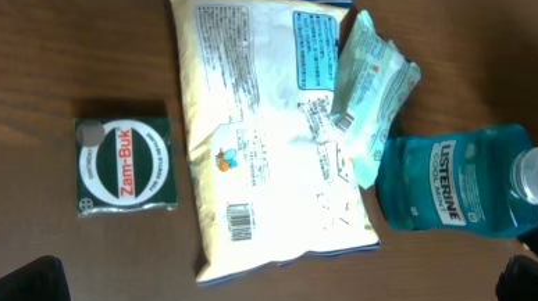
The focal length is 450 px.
After trading the spots of the blue Listerine bottle located at 471,181 and the teal wipes packet located at 378,76, which way would the blue Listerine bottle located at 471,181 have moved in the picture, right or left? left
If the image were rotated 180 degrees, which side of the blue Listerine bottle located at 471,181 would the teal wipes packet located at 378,76 be on, left or right? right
Sweeping your gaze down the frame from its upper edge, which would you notice first, the teal wipes packet located at 378,76 or the blue Listerine bottle located at 471,181? the teal wipes packet
